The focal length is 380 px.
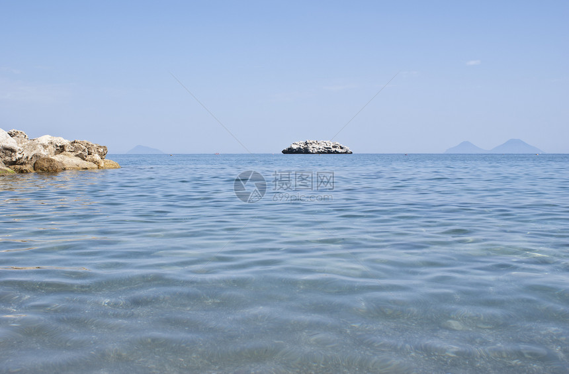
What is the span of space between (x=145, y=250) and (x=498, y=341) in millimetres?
4979

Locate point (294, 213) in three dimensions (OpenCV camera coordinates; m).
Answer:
(0.25, 0.70, 10.16)

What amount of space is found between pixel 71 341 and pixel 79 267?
2226 mm

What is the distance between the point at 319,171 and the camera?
33938mm

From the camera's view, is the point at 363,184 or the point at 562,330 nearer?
the point at 562,330

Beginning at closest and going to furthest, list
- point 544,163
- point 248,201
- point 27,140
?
point 248,201 → point 27,140 → point 544,163

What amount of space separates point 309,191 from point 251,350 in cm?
1314

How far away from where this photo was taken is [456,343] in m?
3.24

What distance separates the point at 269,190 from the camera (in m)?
16.8

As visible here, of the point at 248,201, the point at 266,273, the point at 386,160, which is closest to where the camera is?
the point at 266,273

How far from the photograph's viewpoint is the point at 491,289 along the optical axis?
443cm

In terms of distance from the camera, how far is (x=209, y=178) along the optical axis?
2500 centimetres

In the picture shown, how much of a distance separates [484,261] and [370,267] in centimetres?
174

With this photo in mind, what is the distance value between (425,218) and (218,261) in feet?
18.2

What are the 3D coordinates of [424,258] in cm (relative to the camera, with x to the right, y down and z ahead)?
(208, 106, 571)

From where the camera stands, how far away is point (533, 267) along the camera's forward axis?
207 inches

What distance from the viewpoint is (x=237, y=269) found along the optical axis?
5184mm

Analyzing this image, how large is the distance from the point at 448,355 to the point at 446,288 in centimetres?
150

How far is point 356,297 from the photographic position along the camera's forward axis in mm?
4199

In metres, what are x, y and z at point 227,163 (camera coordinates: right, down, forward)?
(-8.65, -3.54, 58.72)

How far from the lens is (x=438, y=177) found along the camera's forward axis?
939 inches

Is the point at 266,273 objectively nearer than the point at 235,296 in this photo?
No

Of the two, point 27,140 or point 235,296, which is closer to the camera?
point 235,296
